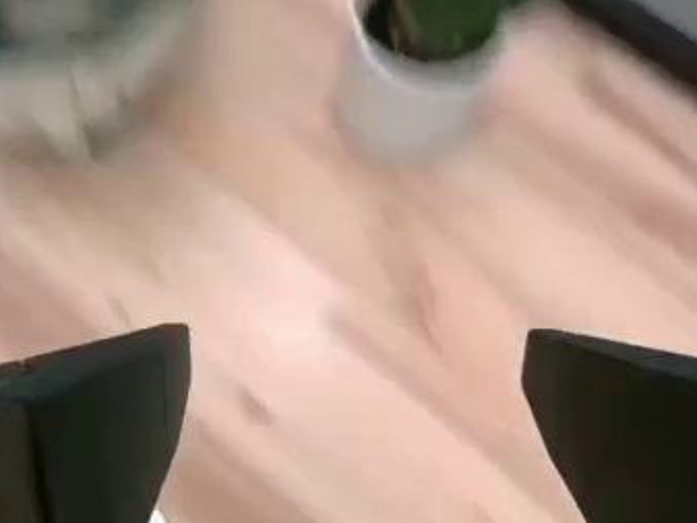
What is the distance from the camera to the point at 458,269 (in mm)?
354

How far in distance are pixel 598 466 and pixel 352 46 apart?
26.4cm

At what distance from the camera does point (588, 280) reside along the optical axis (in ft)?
1.189

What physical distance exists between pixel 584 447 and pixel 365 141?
0.283 m

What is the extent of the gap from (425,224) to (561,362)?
26.0 cm

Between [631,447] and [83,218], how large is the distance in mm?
305

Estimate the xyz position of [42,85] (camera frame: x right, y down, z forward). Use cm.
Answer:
(-12.3, -7.1, 25.8)

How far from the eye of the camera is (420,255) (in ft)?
1.159

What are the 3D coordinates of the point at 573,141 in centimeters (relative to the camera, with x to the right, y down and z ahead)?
(12.7, -6.9, 38.8)

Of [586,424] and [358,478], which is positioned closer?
[586,424]

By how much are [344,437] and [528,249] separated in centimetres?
13.9

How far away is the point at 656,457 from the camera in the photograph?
83 mm

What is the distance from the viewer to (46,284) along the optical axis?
321mm

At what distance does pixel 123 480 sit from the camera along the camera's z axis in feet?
0.273

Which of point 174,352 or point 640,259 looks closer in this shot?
point 174,352

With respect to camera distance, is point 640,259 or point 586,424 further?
point 640,259

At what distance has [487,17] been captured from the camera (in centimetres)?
30.2

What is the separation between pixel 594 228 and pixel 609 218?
11 mm

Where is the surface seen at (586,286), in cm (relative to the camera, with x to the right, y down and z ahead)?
(12.4, 1.3, 36.1)

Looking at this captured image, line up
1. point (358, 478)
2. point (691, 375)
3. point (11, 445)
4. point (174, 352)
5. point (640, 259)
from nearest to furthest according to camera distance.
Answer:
point (11, 445) < point (691, 375) < point (174, 352) < point (358, 478) < point (640, 259)

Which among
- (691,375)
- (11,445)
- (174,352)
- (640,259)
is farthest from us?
(640,259)

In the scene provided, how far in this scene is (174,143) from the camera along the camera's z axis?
354 millimetres

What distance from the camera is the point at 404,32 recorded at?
0.319m
